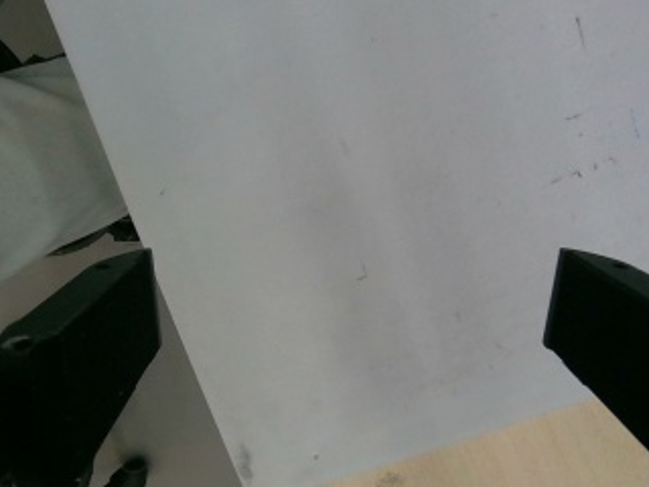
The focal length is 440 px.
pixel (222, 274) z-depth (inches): 8.8
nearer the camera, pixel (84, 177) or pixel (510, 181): pixel (510, 181)
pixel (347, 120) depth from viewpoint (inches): 8.5
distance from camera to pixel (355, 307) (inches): 8.9
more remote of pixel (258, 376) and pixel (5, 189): pixel (5, 189)
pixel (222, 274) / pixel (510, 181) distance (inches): 5.9
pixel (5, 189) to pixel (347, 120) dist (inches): 11.2
